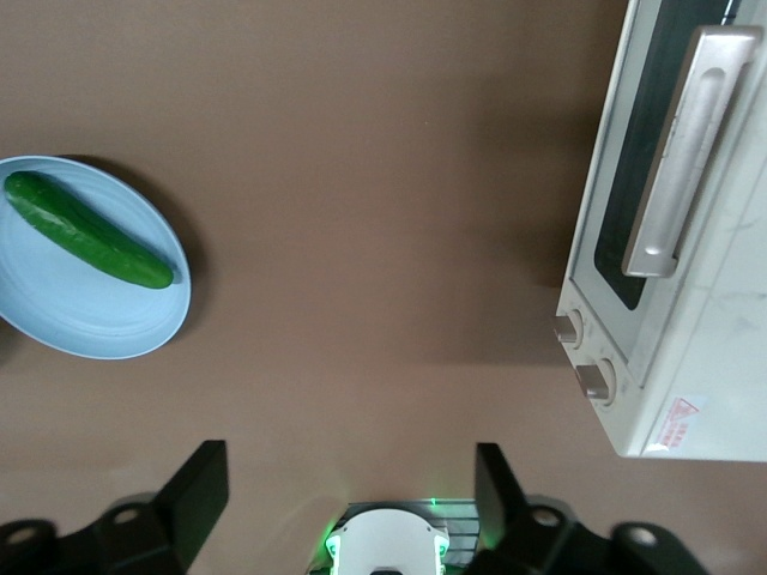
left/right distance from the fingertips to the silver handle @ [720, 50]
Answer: Should be 16.8cm right.
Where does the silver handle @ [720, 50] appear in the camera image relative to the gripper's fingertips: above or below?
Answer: In the camera image, the silver handle @ [720, 50] is above the gripper's fingertips.
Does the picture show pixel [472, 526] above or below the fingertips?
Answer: In the picture, pixel [472, 526] is below the fingertips.
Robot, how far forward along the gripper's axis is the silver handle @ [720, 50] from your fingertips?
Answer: 8.6cm ahead.
